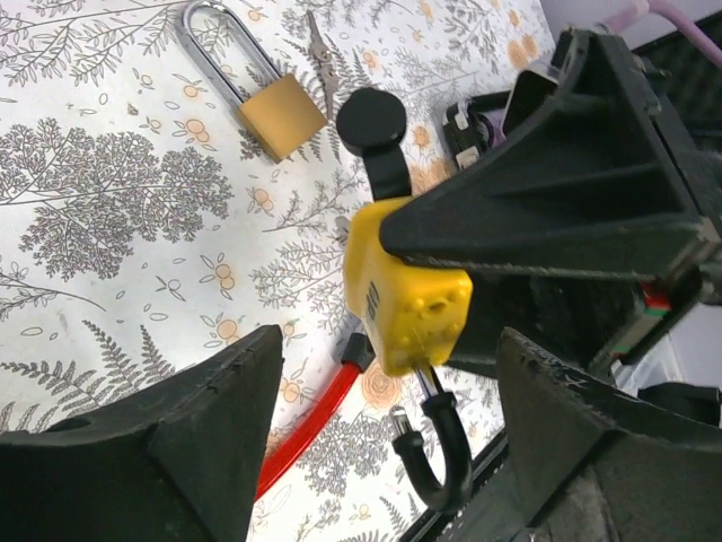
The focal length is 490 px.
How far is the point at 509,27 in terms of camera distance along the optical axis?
586 millimetres

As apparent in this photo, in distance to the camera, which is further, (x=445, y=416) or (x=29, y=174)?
(x=29, y=174)

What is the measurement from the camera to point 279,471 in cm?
30.1

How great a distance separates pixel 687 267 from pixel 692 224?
0.062 feet

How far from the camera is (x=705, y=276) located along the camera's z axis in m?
0.137

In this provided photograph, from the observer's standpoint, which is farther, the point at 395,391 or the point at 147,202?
the point at 395,391

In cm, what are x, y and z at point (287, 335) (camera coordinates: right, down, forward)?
(-5.0, 4.4, 33.3)

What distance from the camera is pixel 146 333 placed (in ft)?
0.923

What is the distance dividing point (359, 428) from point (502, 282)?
0.688ft

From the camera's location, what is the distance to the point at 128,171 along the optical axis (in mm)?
292

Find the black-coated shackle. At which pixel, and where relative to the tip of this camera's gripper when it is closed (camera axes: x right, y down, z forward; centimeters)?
(457,449), offset (1.9, 2.9, -1.7)

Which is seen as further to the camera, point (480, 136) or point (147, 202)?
point (480, 136)

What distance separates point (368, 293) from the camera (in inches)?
5.71

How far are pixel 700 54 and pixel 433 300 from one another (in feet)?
1.929

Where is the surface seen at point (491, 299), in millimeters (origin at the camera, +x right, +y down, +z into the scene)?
(49, 11, 179)

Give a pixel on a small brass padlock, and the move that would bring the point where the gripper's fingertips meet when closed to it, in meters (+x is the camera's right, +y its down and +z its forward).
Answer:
(278, 113), offset (-0.065, -0.130, 0.195)

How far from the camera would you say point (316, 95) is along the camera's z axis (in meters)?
0.386

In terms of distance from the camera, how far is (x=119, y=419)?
0.259ft

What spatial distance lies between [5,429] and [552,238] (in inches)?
10.22
